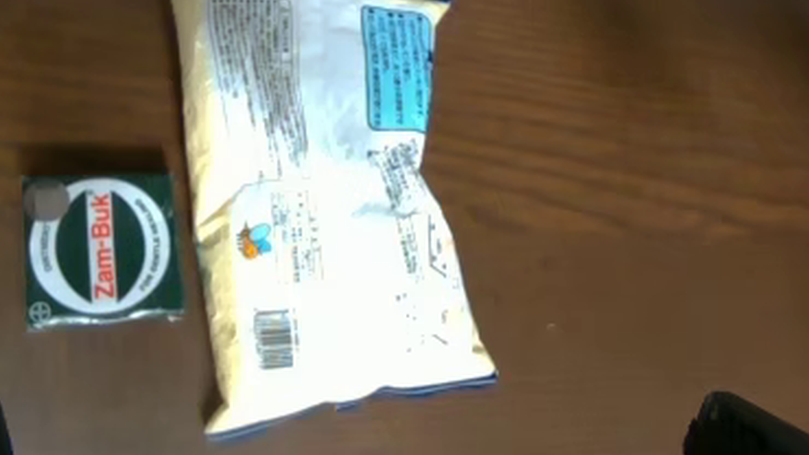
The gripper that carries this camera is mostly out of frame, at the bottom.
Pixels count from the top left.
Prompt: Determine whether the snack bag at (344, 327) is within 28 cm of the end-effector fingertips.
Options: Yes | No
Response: Yes

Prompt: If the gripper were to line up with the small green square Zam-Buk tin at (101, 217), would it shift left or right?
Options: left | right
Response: left

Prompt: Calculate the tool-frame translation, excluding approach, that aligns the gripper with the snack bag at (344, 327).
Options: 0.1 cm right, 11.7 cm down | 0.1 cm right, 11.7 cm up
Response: 0.1 cm right, 11.7 cm down

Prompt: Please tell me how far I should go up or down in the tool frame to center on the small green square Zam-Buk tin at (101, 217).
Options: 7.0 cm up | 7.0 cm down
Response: 7.0 cm down

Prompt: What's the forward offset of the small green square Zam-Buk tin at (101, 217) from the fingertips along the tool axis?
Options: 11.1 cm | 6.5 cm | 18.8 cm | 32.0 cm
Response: 18.8 cm

